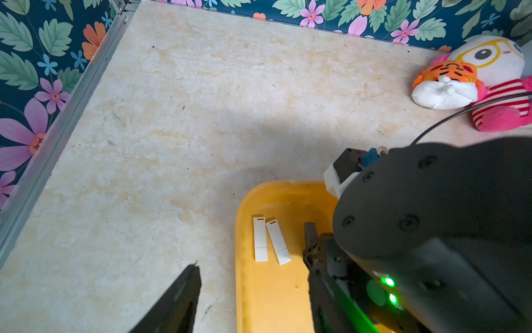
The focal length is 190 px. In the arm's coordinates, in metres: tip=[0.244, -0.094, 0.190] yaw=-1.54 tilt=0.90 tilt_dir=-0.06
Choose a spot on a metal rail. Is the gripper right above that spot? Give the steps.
Metal rail: pixel (57, 138)
Where the gripper would land: (245, 263)
Error right in the image ≈ -0.326 m
Error up in the image ≈ 0.184 m
Image right, in the arm's axes = (cos(yaw), sin(yaw)) = (cos(-1.54), sin(-1.54)) = (0.031, -1.000)
Image up, in the arm's axes = (-sin(yaw), cos(yaw)) = (1.000, 0.031)
Move = error right · image right + error up · image up = -0.326 · (0.031, -1.000) + 0.184 · (1.000, 0.031) = (0.174, 0.332) m
Goal = tip + move = (0.244, -0.094) + (0.174, 0.332) = (0.418, 0.238) m
Distance to move = √(0.174² + 0.332²) = 0.375 m
Lined up (within 0.02 m)? 0.375 ≥ 0.02, so no
